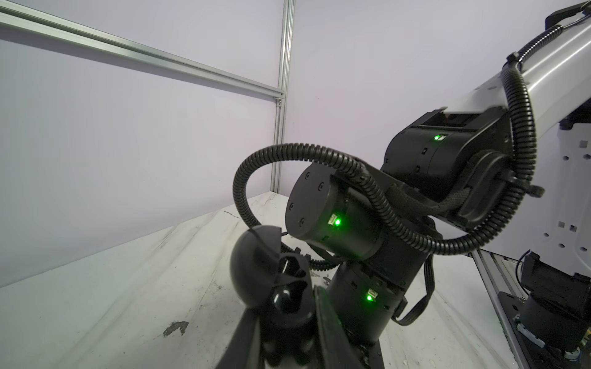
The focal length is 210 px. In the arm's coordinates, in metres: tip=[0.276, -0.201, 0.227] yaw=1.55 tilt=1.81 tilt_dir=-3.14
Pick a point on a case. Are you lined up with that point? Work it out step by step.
Case: pixel (256, 255)
Spot straight below the gripper: (291, 299)
Offset right in the picture ≈ -0.016 m
Offset up in the picture ≈ -0.009 m (measured in the arm's xy plane; from this camera angle, the point appears above the landing spot)
Picture right, in the arm's axes = (cos(yaw), sin(yaw)) = (cos(1.55), sin(1.55)) = (0.021, 1.000)
Picture up, in the arm's axes = (-sin(yaw), cos(yaw)) = (-1.000, 0.021)
Move = offset right · picture right + offset up · picture up = -0.016 · (0.021, 1.000) + (-0.009) · (-1.000, 0.021) = (0.009, -0.016) m
New position = tip + move = (0.276, -0.201) + (0.009, -0.016) = (0.285, -0.217) m
Length of the move = √(0.009² + (-0.016)²) = 0.018 m
Lined up (within 0.02 m)? 0.018 < 0.02, so yes
